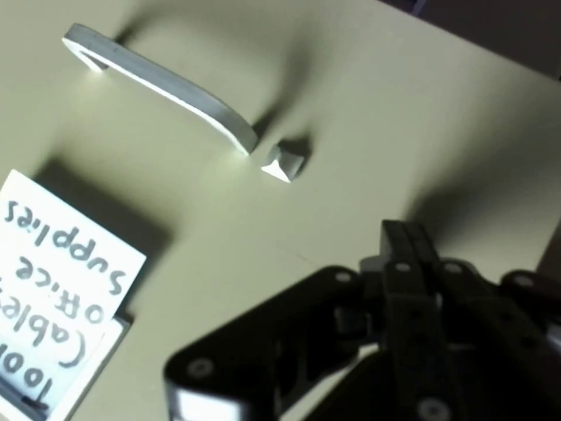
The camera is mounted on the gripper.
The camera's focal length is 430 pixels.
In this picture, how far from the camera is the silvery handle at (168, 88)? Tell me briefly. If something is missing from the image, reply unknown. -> The z-distance from the camera to the silvery handle at (168, 88) is 19.1 cm.
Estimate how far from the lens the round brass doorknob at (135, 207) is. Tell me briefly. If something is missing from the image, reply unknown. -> unknown
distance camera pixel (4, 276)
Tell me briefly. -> Relative to the camera, pixel (4, 276) sits at a depth of 22.3 cm.
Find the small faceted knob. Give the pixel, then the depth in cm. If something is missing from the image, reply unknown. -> (284, 162), 20.7 cm
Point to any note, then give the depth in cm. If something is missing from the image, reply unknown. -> (40, 286), 21.8 cm
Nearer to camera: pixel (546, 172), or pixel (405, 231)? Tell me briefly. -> Of pixel (546, 172) and pixel (405, 231), the one in front from the camera's view is pixel (405, 231).
